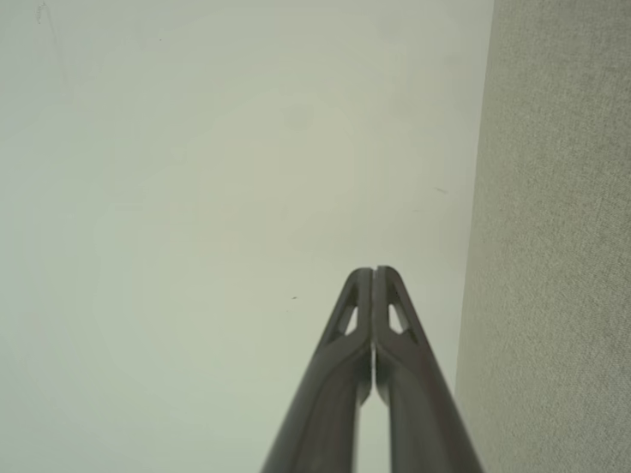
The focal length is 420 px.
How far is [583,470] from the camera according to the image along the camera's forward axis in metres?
0.217

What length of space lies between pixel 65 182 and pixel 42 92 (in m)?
0.112

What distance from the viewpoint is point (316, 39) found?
56.8cm

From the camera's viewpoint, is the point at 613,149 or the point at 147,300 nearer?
the point at 613,149

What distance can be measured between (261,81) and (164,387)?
49.7 cm

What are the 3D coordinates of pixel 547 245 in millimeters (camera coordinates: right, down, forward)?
(158, 5, 267)

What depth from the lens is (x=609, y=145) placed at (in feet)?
0.654

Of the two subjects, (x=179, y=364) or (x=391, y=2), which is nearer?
(x=391, y=2)

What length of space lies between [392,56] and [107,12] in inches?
13.28

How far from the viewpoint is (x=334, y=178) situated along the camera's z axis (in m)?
0.622

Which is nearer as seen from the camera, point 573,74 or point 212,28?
point 573,74

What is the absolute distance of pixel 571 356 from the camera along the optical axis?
0.234 metres

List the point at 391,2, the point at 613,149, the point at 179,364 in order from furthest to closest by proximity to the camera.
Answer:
the point at 179,364 > the point at 391,2 > the point at 613,149

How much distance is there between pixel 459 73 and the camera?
22.05 inches

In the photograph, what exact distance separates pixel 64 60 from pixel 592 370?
63.6 centimetres

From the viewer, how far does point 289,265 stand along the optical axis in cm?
63.6

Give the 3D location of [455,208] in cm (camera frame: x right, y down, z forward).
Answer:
(21.3, -4.4, 62.2)

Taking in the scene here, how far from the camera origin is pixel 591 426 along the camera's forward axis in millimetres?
210

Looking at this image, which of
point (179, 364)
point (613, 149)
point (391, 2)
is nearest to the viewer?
point (613, 149)

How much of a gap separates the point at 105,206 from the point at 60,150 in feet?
0.278

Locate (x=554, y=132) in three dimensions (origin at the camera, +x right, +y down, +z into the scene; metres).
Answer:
(0.157, -0.070, 0.261)

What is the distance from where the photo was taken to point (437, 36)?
1.799 ft

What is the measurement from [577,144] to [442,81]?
14.57 inches
